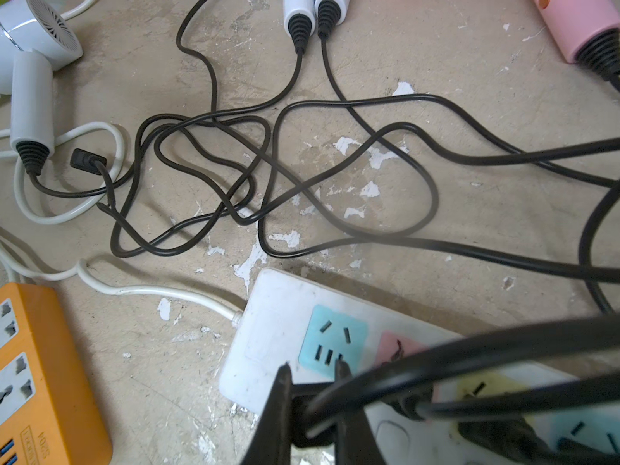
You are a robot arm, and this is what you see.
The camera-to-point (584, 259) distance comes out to 171 mm.
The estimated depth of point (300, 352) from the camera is 156 mm.
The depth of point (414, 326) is 150 mm.
